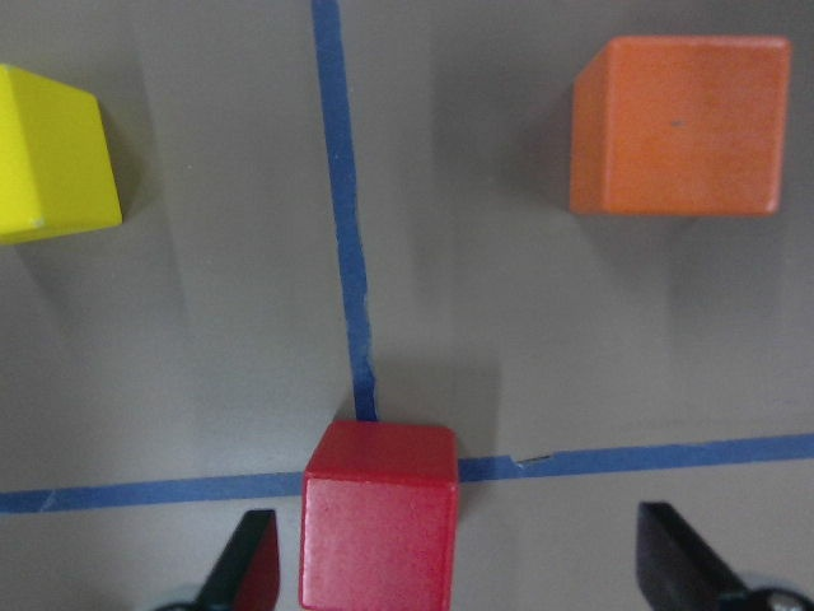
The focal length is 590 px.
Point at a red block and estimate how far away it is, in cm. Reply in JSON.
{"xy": [379, 486], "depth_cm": 18.4}
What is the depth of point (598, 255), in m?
0.217
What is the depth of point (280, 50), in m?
0.214
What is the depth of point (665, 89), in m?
0.163
